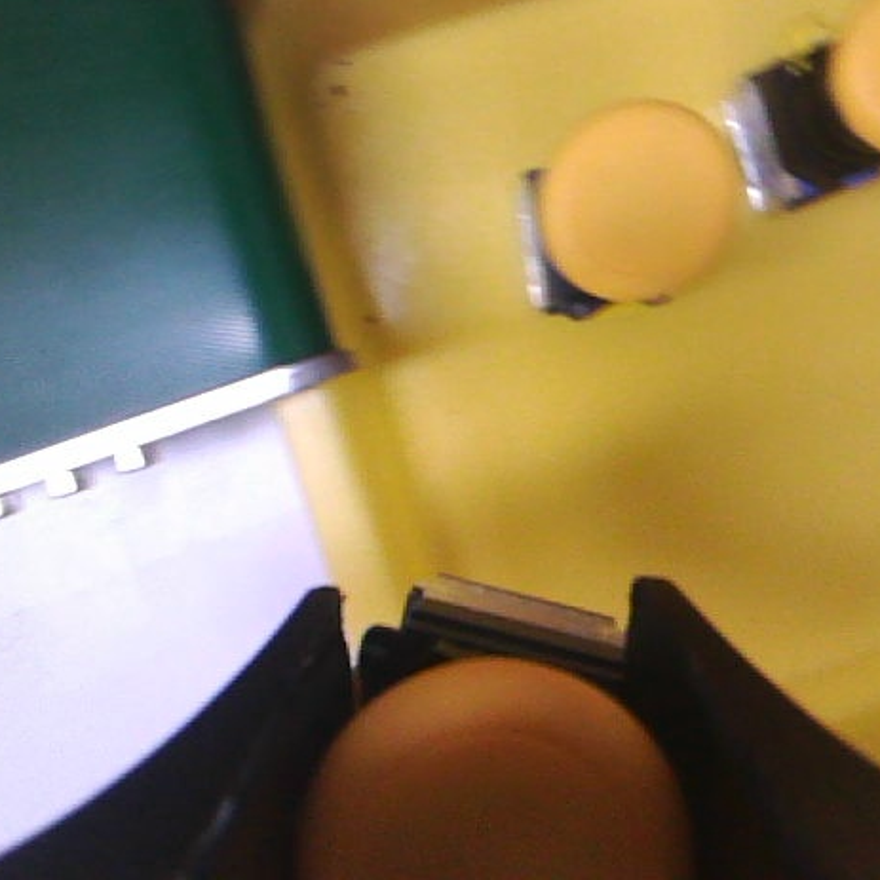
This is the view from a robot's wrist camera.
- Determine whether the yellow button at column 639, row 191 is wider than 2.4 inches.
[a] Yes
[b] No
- b
